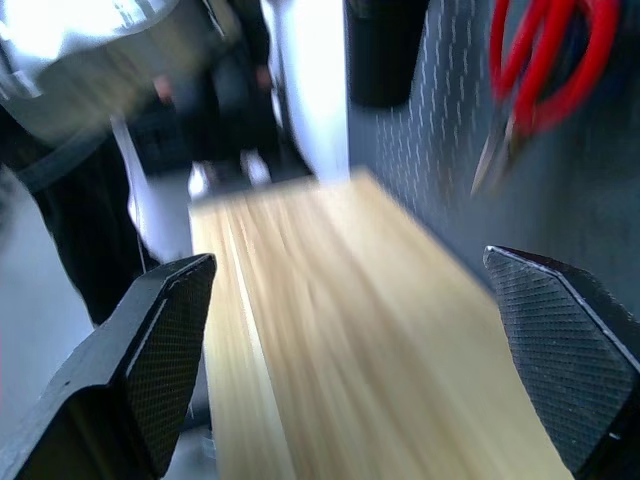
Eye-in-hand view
how far point (399,144) from point (140,457)
Give it in cm.
56.1 cm
What is the Euclidean distance between point (583,446) and point (354,214) (cm)?
49.8 cm
What distance is point (140,457) from the camera at (cm)?
6.5 cm
What's the straight distance from point (379,363) over to point (346,349) (cm)?
3.4 cm
is point (379,363) more distant from the lens than point (354,238)
(Y/N)
N
Tell me how far into the scene point (346,349) sits, measured from the camera. Give it in cm.
36.4 cm
